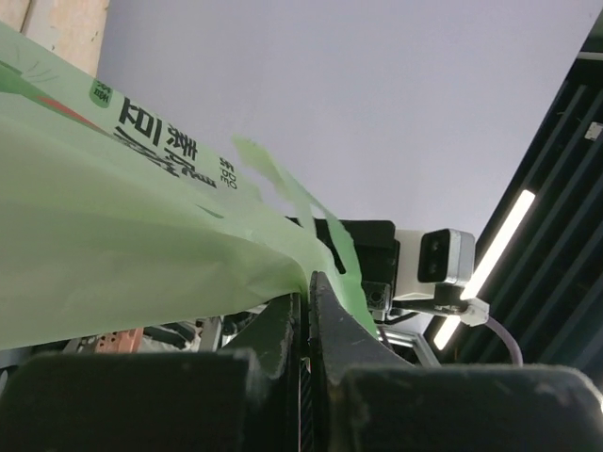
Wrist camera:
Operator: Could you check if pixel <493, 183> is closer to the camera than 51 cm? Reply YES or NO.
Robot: NO.
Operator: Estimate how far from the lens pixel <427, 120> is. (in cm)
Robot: Around 89.3 cm.
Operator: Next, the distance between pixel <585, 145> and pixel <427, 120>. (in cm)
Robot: Around 181.4 cm.
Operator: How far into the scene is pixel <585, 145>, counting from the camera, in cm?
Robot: Around 217.3 cm.
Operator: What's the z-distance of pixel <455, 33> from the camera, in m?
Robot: Around 0.827 m.
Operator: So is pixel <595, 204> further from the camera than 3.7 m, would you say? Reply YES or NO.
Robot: NO.
